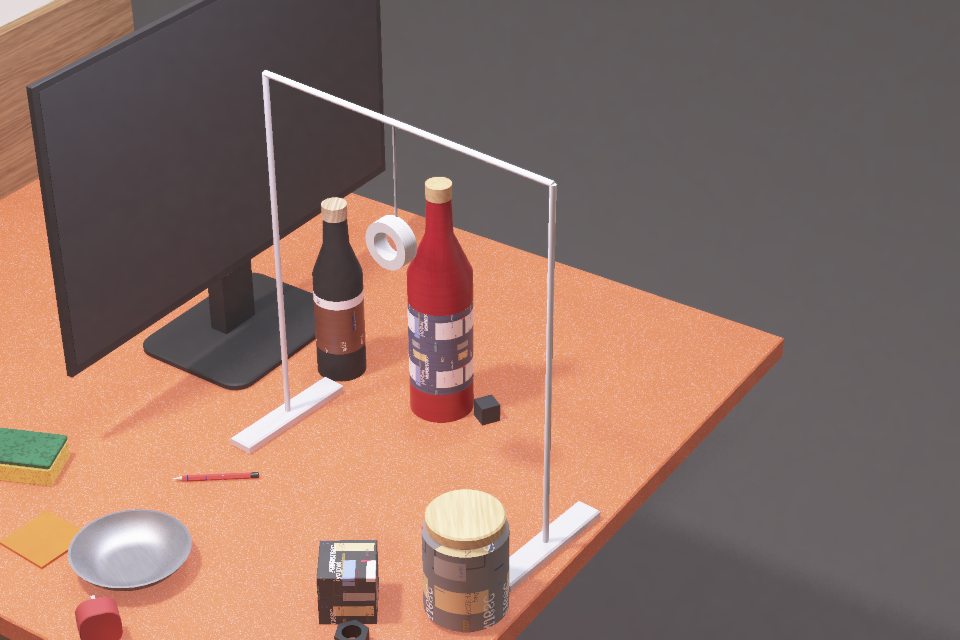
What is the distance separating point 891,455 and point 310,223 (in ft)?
4.326

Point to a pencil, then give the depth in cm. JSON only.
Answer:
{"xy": [218, 476], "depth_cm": 222.5}

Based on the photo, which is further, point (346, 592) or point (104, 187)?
point (104, 187)

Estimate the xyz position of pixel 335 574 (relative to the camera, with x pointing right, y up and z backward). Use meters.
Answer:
(-0.146, -0.258, -1.997)

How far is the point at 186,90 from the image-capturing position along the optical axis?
2231 millimetres

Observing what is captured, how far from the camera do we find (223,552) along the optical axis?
2123 millimetres

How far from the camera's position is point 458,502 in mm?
1995

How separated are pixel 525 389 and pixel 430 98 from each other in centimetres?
241.1

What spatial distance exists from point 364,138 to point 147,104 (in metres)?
0.436

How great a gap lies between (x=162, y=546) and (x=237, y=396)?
29.1 cm

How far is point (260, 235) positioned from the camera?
2.437 meters

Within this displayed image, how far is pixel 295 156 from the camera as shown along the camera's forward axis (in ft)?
8.025

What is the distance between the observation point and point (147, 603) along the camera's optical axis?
205.4 centimetres

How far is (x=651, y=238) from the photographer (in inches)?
163.60

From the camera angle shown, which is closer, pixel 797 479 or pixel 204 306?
pixel 204 306

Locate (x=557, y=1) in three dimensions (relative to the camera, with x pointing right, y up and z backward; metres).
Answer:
(0.203, 0.835, -5.170)

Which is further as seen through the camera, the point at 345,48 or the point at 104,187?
the point at 345,48

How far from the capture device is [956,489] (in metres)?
3.439

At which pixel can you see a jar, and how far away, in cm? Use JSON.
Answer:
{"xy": [465, 560], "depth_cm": 195.6}
